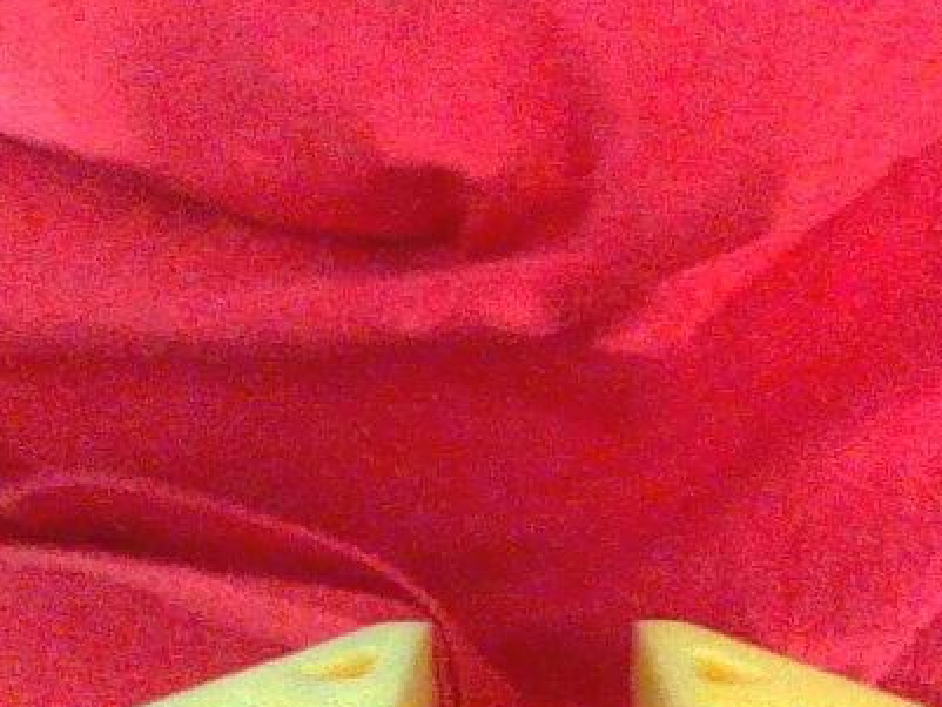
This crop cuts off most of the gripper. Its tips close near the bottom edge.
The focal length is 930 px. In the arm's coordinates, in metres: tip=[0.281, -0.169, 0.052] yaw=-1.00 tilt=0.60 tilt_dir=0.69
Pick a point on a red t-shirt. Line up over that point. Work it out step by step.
Red t-shirt: pixel (508, 233)
Where the gripper would land: (550, 626)
Offset right in the image: about -0.006 m
Offset up in the image: about 0.052 m
Image right, in the arm's axes = (cos(yaw), sin(yaw)) = (cos(-1.00), sin(-1.00)) = (0.540, -0.841)
Image up, in the arm's axes = (-sin(yaw), cos(yaw)) = (0.841, 0.540)
Move = offset right * image right + offset up * image up = -0.006 * (0.540, -0.841) + 0.052 * (0.841, 0.540) = (0.040, 0.033) m
Target = tip + move = (0.281, -0.169) + (0.040, 0.033) = (0.321, -0.136) m
Distance to move = sqrt(0.040^2 + 0.033^2) = 0.052 m
Already lined up (within 0.02 m)? 0.052 >= 0.02, so no
